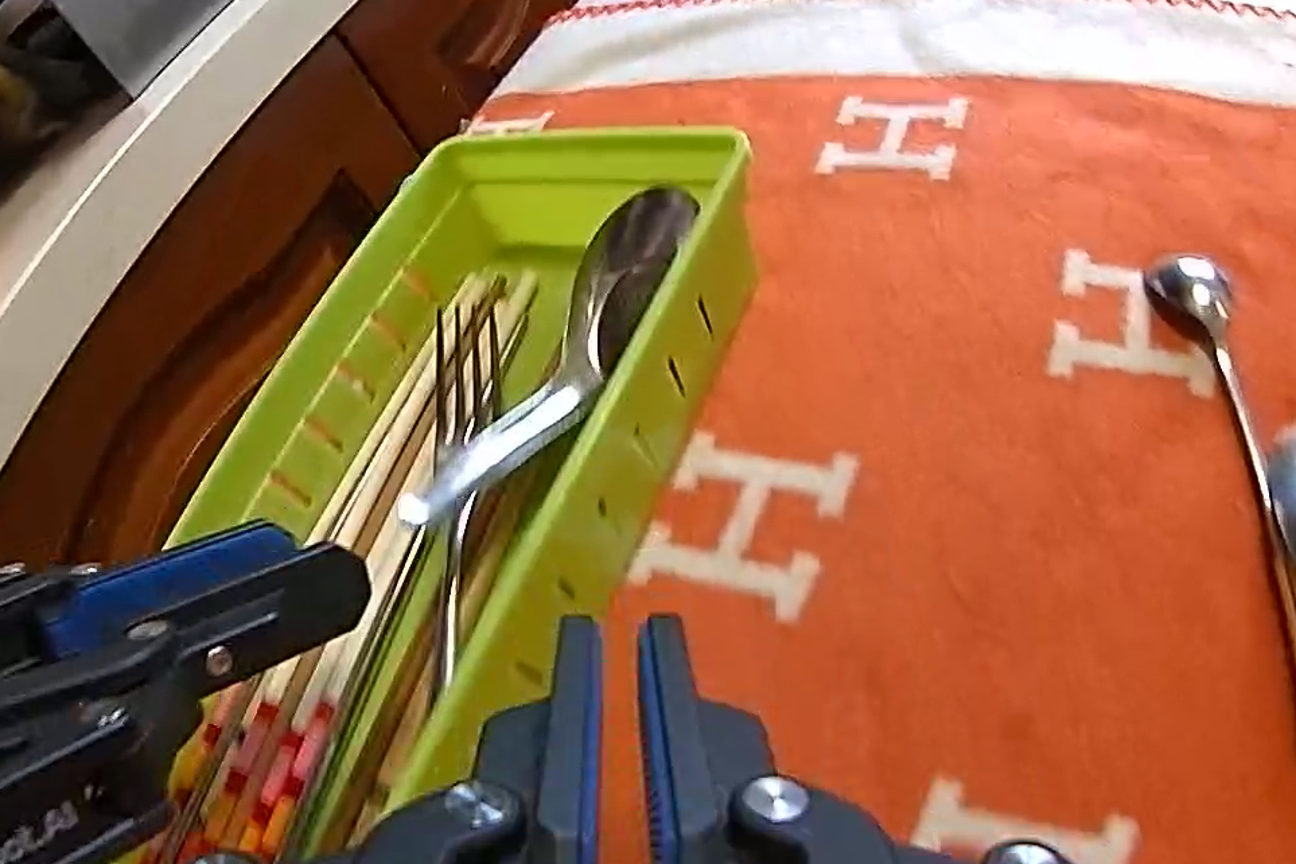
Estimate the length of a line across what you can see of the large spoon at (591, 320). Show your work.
Real size ≈ 10.9 cm
Edge pixels: (453, 510), (686, 192)
Size in pixels = √((686 - 453)² + (510 - 192)²) = 394 px
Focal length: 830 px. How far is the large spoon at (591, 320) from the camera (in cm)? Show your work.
Distance = focal length · real size / size in pixels = 830 · 10.9 / 394 = 23.0 cm
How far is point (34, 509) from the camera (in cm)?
29.1
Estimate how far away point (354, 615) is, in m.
0.157
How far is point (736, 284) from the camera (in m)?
0.228
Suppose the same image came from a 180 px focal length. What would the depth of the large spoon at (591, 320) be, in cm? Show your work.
Distance = focal length · real size / size in pixels = 180 · 10.9 / 394 = 5.0 cm
